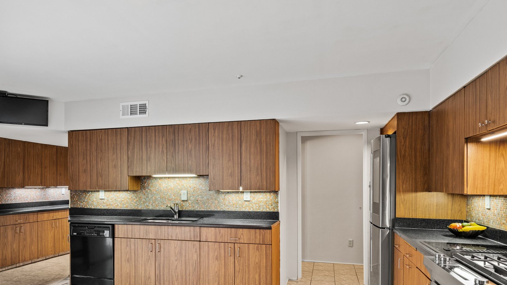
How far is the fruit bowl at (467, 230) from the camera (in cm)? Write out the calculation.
Opposite edges: (447, 227), (487, 227)
True size ≈ 32.9 cm
Size in the image = 487 − 447 = 40 px
Focal length ≈ 350 px
Distance from the camera = focal length × true size / size in the image = 350 × 32.9 / 40 = 287.9 cm
